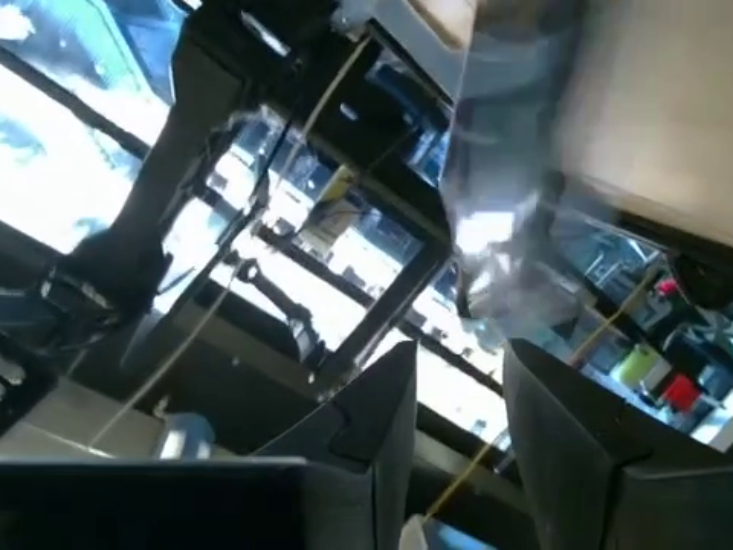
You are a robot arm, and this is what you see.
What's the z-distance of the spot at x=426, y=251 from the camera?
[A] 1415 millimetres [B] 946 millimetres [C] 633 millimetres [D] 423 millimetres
[B] 946 millimetres
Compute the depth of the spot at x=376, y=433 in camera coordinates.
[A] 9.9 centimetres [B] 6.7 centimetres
[B] 6.7 centimetres
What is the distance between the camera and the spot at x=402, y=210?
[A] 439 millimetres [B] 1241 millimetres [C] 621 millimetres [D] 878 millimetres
[D] 878 millimetres
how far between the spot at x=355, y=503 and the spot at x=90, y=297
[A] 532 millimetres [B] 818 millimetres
[A] 532 millimetres
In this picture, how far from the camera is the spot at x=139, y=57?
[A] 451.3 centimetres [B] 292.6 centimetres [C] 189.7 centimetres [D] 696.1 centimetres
[B] 292.6 centimetres
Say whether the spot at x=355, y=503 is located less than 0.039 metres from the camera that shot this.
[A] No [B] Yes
[A] No
